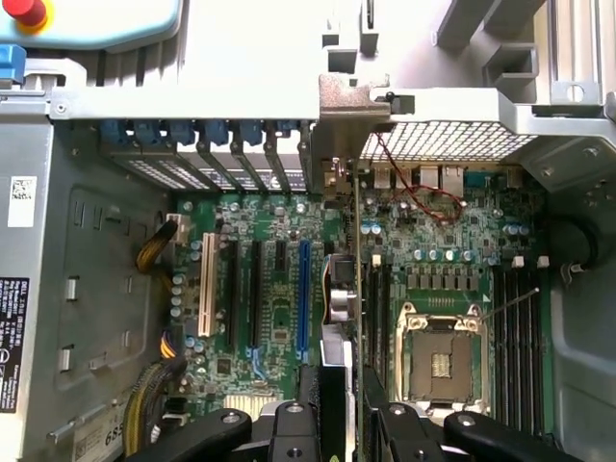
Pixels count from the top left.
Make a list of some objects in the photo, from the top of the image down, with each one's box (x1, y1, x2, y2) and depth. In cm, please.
green motherboard: [171, 194, 344, 418]; 32.0 cm
black yellow cable bundle: [160, 331, 177, 359]; 29.1 cm
black yellow cable bundle: [122, 357, 187, 457]; 23.9 cm

